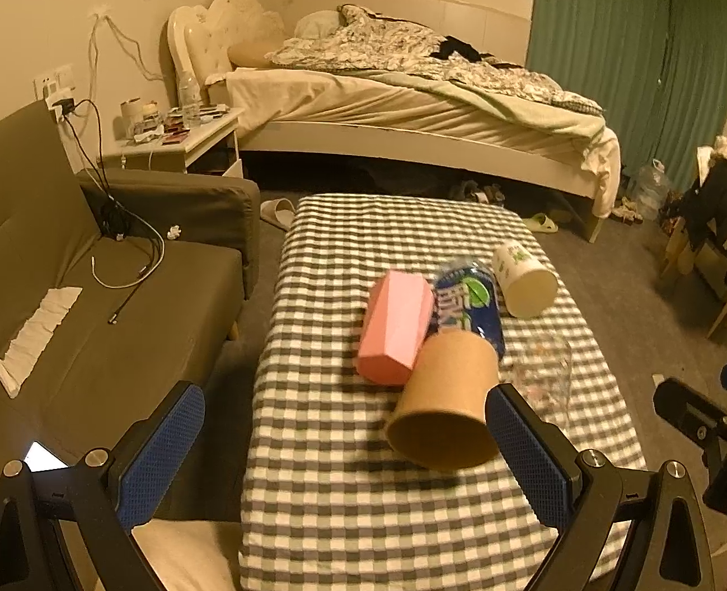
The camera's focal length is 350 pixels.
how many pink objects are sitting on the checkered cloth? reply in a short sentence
there is one pink object on the cloth.
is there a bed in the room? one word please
yes
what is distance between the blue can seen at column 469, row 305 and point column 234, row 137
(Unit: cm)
130.2 cm
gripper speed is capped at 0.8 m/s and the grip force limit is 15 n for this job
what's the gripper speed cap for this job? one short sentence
the gripper speed is capped at 0.8 m/s.
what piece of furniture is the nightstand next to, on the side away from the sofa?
the nightstand is next to the bed.
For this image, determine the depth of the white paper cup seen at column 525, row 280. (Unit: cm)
35.7 cm
